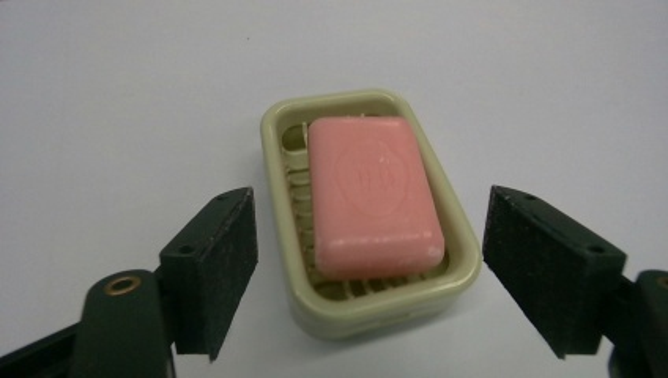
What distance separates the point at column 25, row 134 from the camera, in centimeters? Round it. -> Around 21 cm.
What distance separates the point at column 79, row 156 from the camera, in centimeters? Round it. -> Around 20 cm.
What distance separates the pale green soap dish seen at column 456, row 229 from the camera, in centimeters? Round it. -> Around 16 cm.
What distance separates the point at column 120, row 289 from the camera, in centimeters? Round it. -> Around 6 cm.
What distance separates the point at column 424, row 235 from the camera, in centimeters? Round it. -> Around 14 cm.
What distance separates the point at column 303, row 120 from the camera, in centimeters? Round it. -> Around 19 cm.
